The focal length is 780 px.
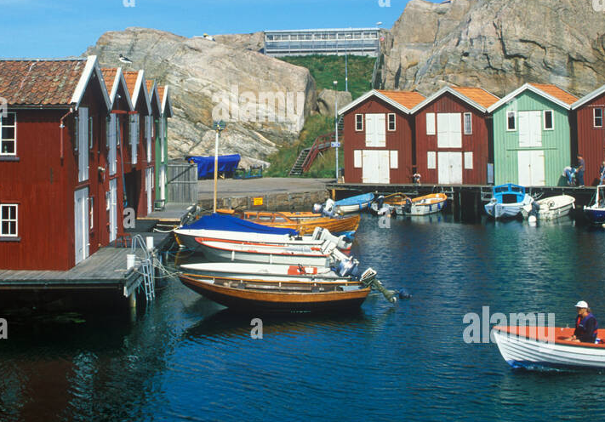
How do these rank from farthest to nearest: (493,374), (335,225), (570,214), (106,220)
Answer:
1. (570,214)
2. (335,225)
3. (106,220)
4. (493,374)

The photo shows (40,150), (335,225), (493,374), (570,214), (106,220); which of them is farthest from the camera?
(570,214)

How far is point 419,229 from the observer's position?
176 feet

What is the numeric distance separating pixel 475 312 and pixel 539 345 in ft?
23.3

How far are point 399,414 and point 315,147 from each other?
5956cm

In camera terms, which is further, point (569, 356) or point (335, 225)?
point (335, 225)

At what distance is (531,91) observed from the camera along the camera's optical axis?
62.1 meters

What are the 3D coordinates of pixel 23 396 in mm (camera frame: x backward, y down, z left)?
(-20979, 4928, 7455)

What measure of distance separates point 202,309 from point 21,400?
11.2 meters

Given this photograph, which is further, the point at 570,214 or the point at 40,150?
the point at 570,214

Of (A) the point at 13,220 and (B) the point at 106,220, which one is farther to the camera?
(B) the point at 106,220

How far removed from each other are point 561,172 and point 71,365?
47777mm

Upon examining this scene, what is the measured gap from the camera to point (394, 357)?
81.5 feet

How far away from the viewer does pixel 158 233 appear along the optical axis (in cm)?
3971

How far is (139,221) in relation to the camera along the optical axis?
42403 millimetres

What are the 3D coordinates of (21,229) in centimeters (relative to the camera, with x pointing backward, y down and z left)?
(-2801, 67, 1018)

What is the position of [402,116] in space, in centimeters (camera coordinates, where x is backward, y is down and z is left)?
(-6691, -804, -845)

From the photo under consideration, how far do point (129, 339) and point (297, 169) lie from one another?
2049 inches

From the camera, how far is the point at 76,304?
2797cm

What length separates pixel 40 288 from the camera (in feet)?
87.8

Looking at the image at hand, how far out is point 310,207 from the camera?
60.6m

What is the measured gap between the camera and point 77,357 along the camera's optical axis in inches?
957

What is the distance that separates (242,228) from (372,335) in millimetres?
14187
